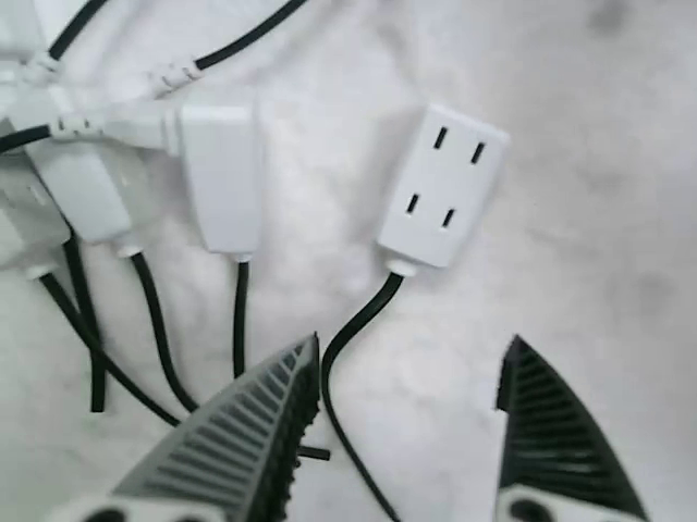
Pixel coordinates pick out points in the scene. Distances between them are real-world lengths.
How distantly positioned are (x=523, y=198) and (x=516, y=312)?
42 millimetres

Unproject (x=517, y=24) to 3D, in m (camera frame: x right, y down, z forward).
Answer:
(0.053, -0.074, 0.155)

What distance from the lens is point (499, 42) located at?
157mm

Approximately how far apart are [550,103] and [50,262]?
0.587 ft

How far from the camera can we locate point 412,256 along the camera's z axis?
0.163 meters

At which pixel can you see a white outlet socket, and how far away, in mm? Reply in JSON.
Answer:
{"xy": [441, 185], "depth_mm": 154}

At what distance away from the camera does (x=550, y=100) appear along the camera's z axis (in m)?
0.160

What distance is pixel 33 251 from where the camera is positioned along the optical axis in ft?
0.540

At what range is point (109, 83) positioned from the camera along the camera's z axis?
0.172 metres

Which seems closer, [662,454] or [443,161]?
[443,161]

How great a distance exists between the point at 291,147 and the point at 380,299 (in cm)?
6.3

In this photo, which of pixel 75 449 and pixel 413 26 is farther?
pixel 75 449

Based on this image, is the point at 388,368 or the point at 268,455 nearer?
the point at 268,455

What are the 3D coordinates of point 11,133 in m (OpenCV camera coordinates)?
(-0.107, -0.040, 0.155)

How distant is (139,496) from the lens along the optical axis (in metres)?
0.079

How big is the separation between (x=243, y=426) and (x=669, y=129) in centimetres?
15.8

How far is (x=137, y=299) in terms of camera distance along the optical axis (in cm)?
19.4

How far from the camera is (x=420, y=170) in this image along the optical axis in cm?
15.3
